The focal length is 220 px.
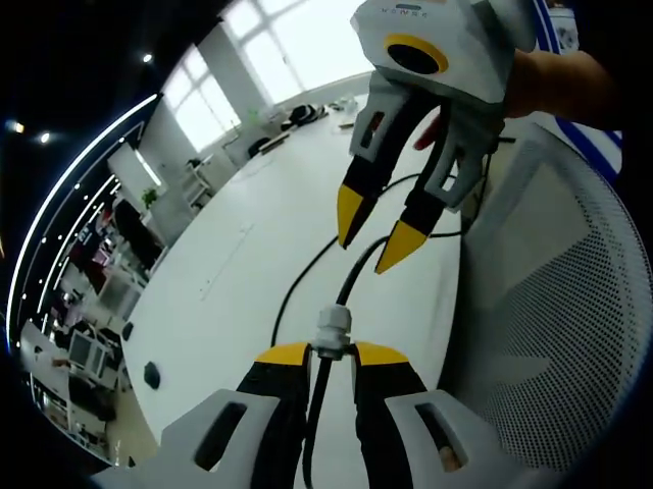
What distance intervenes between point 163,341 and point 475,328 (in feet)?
2.45

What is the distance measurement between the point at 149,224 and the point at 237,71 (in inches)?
85.84

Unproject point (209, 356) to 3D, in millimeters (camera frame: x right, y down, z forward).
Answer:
(-260, 238, 368)

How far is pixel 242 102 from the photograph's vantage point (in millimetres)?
2151

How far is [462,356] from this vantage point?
21.8 centimetres

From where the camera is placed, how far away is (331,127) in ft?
3.43

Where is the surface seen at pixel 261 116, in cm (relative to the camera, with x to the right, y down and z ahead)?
(-86.4, -162.6, 226.4)

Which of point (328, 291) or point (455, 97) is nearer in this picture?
point (455, 97)

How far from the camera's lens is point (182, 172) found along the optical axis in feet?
8.18

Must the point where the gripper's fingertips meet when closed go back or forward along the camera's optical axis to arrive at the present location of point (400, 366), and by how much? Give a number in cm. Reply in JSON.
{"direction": "back", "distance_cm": 4.0}

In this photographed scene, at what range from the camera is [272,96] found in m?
2.07

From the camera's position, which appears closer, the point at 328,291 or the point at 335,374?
the point at 335,374

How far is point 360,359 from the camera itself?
85 mm

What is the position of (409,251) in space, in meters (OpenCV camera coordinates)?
(0.048, 0.003, 0.126)

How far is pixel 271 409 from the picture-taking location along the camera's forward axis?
5.0 cm

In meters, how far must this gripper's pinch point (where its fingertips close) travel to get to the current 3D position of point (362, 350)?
0.03

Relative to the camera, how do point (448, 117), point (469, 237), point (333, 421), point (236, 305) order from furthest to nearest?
1. point (236, 305)
2. point (469, 237)
3. point (333, 421)
4. point (448, 117)

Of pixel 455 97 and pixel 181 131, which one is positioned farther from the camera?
pixel 181 131

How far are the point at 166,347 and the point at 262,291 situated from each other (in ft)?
1.23

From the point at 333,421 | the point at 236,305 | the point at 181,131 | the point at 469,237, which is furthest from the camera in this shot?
the point at 181,131

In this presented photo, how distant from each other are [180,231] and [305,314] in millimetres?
1368

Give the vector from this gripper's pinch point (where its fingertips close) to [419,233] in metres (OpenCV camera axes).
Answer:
(0.049, -0.066, 0.003)

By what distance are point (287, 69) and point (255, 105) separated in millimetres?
633

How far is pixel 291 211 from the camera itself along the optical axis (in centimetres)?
60.1

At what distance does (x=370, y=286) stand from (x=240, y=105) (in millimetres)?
2924

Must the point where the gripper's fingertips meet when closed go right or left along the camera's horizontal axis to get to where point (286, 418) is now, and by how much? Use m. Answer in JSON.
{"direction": "left", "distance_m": 0.017}

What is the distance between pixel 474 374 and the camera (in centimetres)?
18.8
